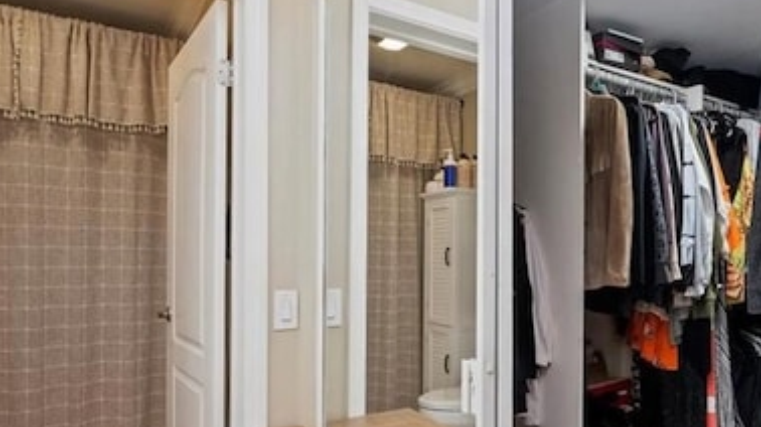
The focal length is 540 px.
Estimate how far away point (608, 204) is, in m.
1.029
